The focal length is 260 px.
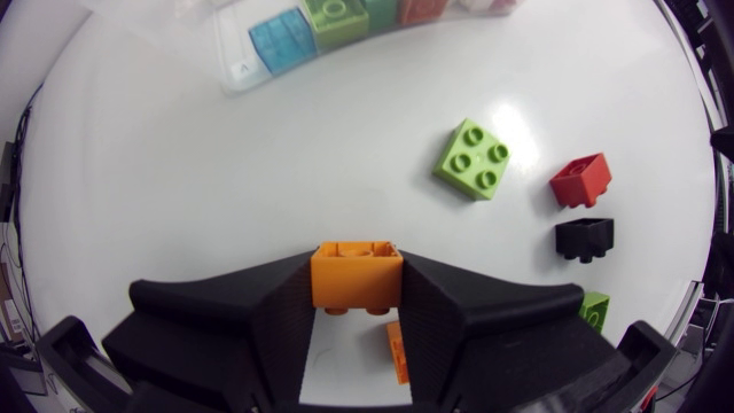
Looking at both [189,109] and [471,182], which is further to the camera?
[189,109]

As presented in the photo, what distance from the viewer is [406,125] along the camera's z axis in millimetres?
141

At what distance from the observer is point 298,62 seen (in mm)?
142

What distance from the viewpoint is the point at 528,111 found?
0.457 ft

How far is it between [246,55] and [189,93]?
4.9cm

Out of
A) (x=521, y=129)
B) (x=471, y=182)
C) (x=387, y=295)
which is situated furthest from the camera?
(x=521, y=129)

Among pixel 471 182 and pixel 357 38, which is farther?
pixel 357 38

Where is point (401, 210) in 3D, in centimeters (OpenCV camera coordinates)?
(2.4, 1.2, 13.7)

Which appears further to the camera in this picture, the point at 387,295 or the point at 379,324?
the point at 379,324

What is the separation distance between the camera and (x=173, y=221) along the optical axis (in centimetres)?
14.1

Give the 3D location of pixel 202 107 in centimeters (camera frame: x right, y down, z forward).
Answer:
(-10.4, -5.4, 14.8)

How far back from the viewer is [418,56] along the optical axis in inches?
5.71

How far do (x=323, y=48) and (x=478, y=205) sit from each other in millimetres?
128

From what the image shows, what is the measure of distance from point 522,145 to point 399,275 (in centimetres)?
11.7

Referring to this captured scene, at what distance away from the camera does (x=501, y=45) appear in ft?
0.475

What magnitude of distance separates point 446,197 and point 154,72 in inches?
9.57

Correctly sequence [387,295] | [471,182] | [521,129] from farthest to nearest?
[521,129] → [471,182] → [387,295]

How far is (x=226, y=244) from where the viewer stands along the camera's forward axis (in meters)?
0.138

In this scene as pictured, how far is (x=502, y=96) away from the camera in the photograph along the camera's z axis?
5.55 inches

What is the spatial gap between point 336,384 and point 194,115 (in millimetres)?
199

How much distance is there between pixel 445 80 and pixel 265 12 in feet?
0.454

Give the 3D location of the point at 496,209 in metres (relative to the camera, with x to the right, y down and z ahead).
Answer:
(0.081, 0.013, 0.135)

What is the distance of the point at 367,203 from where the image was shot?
0.451 feet
